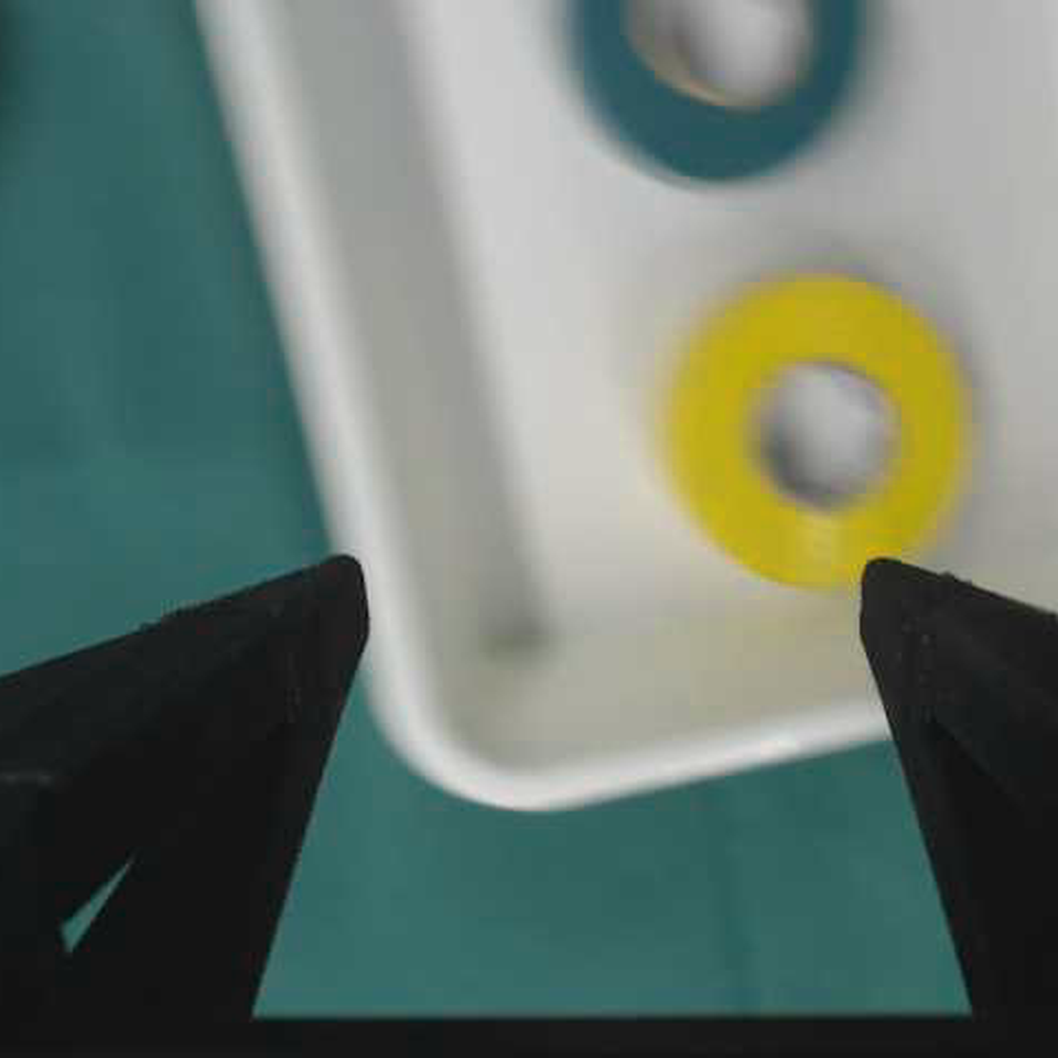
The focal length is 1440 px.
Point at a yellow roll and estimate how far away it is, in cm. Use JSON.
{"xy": [821, 430], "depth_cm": 34.9}
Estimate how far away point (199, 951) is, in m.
0.120
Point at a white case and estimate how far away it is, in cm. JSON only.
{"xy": [459, 441], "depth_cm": 33.9}
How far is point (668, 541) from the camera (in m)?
0.355
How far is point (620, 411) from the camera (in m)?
0.347
